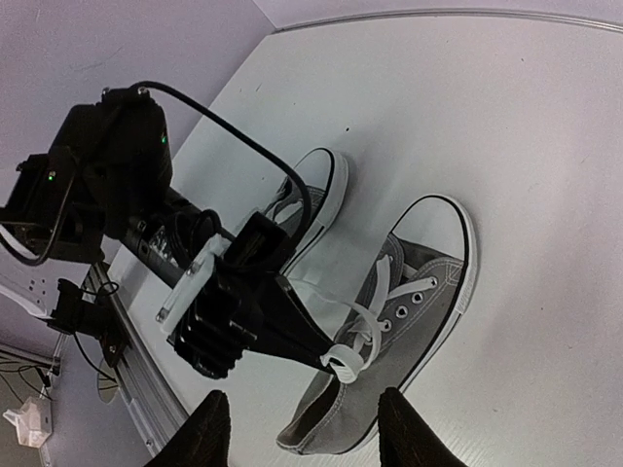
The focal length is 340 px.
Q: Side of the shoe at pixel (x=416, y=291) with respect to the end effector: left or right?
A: Right.
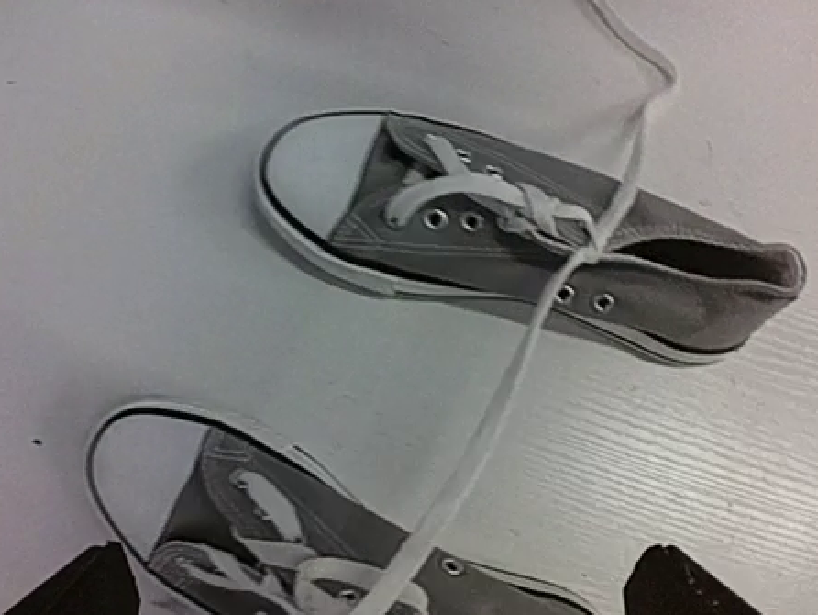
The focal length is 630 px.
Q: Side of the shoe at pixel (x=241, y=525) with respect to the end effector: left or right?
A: Left.
